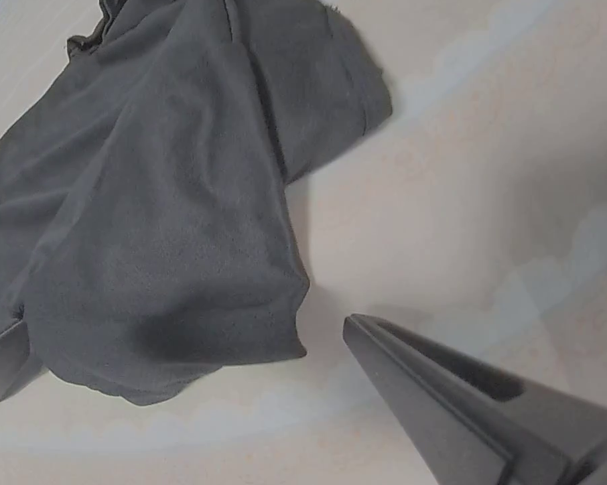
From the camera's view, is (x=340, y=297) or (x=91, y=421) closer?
(x=340, y=297)

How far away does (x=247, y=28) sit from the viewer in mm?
138

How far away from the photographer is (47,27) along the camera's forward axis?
30.0 centimetres

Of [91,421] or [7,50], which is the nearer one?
[91,421]

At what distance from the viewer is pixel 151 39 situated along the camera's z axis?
0.183 meters

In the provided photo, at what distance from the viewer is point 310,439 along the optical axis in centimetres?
11.8

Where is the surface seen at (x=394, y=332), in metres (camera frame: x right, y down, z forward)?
(0.024, 0.023, 0.094)

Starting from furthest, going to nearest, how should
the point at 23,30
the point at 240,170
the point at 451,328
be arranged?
the point at 23,30 → the point at 240,170 → the point at 451,328

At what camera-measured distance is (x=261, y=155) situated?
13.0 centimetres

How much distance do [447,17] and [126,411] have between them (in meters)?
0.217

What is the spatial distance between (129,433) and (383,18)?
0.214 meters

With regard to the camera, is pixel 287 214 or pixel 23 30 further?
pixel 23 30

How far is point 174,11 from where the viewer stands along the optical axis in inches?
6.94

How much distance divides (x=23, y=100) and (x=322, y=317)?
0.382 meters

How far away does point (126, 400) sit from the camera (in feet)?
0.478

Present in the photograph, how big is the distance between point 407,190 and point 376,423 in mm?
74

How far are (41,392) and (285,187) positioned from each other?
0.188 metres

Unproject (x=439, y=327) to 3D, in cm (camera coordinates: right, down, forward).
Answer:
(4.2, 2.6, 11.1)

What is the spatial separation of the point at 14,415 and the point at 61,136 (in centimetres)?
20.5

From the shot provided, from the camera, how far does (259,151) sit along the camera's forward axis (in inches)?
5.12

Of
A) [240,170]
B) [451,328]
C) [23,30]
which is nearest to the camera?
[451,328]

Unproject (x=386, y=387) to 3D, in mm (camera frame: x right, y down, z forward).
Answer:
(22, 36, 90)

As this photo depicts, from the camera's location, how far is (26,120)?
238 millimetres
